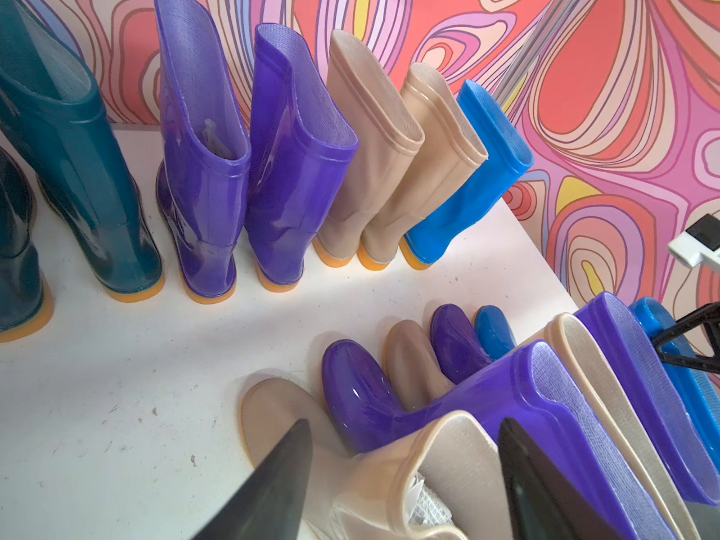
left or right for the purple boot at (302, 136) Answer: I'm going with left.
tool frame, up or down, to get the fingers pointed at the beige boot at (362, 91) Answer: You'd move up.
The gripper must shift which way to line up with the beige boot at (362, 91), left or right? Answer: Going by the photo, left.
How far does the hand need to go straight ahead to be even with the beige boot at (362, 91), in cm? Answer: Still 28.6 centimetres.
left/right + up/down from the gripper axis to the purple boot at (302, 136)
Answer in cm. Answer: Move 8.0 centimetres left and 6.6 centimetres up.
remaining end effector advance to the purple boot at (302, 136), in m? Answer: 0.191 metres in the pointing direction.
